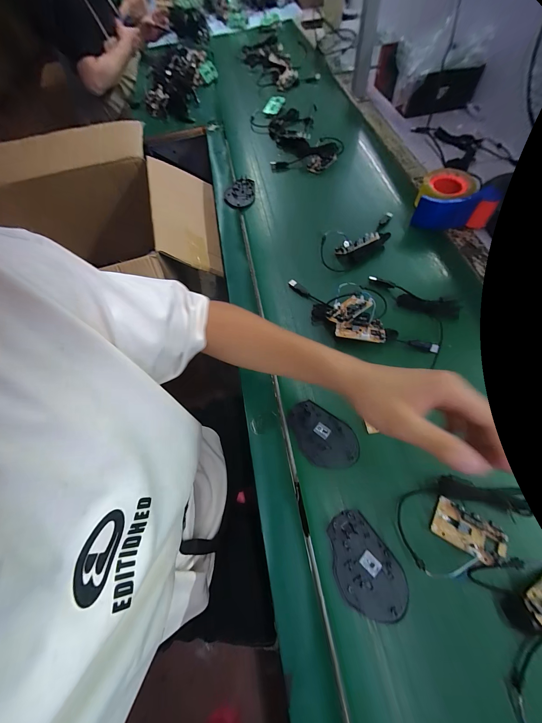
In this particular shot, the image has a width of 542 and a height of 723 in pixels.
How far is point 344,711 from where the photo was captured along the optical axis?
0.27 metres

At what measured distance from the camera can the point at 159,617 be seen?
293 millimetres

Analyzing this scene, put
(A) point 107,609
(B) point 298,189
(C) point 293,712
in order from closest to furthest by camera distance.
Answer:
(A) point 107,609
(C) point 293,712
(B) point 298,189

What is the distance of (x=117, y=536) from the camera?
0.728ft

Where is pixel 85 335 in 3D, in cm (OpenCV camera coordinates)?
(-13.6, -1.9, 19.7)

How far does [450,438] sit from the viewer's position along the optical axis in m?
0.20

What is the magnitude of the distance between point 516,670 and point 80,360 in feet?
1.67

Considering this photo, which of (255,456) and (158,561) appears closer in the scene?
(158,561)

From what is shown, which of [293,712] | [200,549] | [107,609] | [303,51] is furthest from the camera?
[303,51]

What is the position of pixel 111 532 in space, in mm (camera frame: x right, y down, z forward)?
(-130, 139, 218)

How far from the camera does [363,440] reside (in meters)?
0.38

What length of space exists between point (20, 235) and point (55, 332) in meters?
0.08

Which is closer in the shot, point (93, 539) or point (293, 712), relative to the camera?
point (93, 539)

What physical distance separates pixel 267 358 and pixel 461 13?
3.293 ft

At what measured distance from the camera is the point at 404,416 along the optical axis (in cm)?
22.1

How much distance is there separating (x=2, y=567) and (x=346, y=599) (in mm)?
331

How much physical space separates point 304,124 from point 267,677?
5.651 ft

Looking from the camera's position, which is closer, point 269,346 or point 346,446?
point 269,346

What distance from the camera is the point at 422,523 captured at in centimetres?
33.9

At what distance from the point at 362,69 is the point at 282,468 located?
4.387 ft

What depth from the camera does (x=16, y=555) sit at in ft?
0.49

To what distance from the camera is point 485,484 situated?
0.34 m

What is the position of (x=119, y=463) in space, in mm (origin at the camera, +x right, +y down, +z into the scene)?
(-125, 84, 221)
